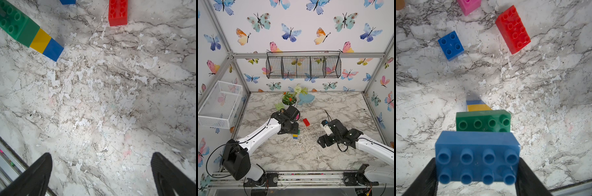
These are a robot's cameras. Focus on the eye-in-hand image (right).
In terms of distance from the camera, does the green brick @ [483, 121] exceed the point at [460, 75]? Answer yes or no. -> no
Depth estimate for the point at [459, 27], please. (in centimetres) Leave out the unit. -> 18.8
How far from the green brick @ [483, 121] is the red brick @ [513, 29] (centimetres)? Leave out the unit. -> 16.2
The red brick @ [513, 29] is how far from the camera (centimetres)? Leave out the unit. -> 19.8
